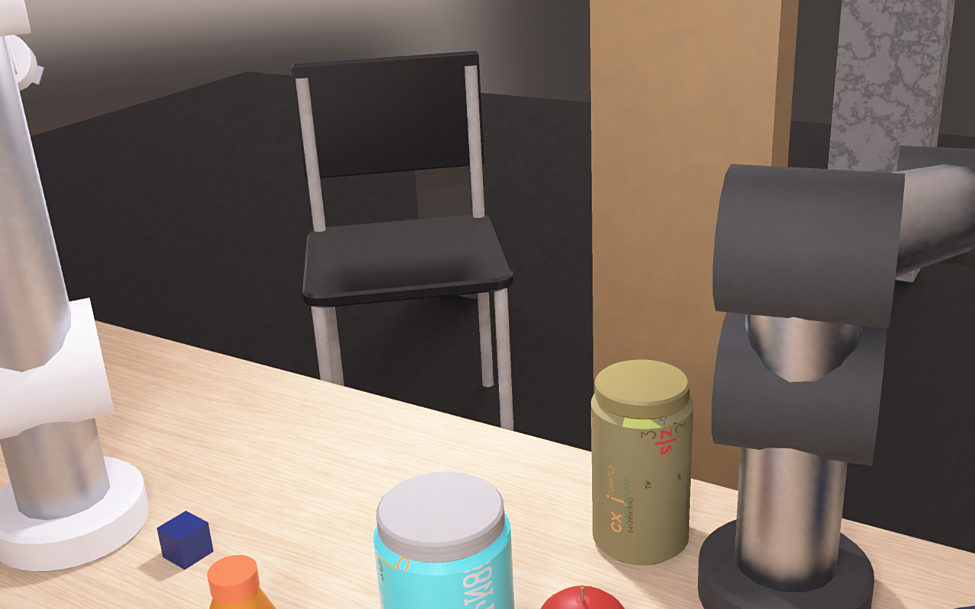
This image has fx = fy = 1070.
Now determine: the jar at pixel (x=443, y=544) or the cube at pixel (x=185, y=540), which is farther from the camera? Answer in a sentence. For the jar at pixel (x=443, y=544) versus the cube at pixel (x=185, y=540), the deeper object is the cube.
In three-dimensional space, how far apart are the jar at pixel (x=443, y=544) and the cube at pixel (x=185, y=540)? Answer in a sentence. The distance from the jar at pixel (x=443, y=544) to the cube at pixel (x=185, y=540) is 32.0 cm.
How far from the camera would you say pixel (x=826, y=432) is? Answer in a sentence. In camera coordinates, pixel (x=826, y=432) has a depth of 69.1 cm.
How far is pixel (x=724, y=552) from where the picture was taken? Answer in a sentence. The estimated depth of pixel (x=724, y=552) from the camera is 80.8 cm.
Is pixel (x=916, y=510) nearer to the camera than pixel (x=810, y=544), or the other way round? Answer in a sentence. Out of pixel (x=810, y=544) and pixel (x=916, y=510), closest to the camera is pixel (x=810, y=544).
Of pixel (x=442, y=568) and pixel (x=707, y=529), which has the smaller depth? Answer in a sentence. In this photo, of pixel (x=442, y=568) and pixel (x=707, y=529), the one closer to the camera is pixel (x=442, y=568).
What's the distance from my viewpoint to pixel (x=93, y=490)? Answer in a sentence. Pixel (x=93, y=490) lies at roughly 90.3 cm from the camera.
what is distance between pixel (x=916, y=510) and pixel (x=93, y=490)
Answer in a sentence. The distance separating pixel (x=916, y=510) and pixel (x=93, y=490) is roughly 178.2 cm.
